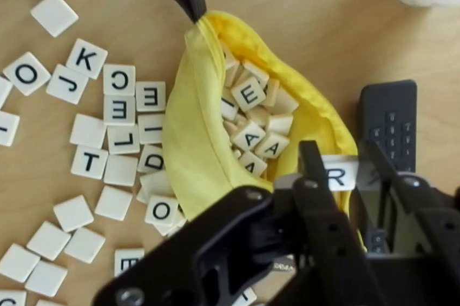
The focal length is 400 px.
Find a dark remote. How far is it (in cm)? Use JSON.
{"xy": [388, 121], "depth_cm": 28.6}
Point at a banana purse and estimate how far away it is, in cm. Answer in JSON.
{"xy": [196, 137], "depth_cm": 23.0}
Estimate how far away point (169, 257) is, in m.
0.09
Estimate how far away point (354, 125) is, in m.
0.31
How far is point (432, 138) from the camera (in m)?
0.33
